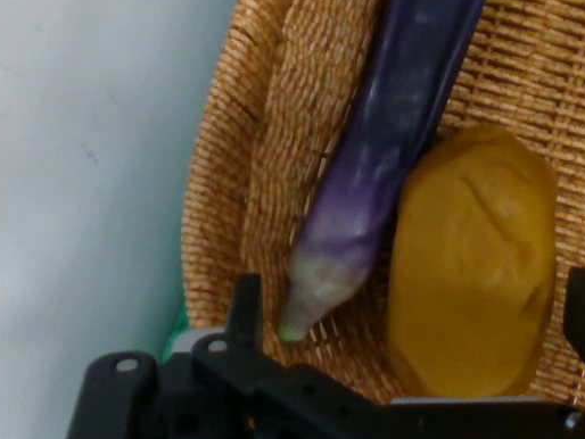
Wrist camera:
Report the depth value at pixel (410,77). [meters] around 0.233 meters
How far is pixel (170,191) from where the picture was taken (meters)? around 0.293 meters
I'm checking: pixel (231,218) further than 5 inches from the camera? yes
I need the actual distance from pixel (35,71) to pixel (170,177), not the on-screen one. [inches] around 3.4 inches
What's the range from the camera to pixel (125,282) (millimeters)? around 293 millimeters
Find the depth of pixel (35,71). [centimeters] around 31.9 centimeters
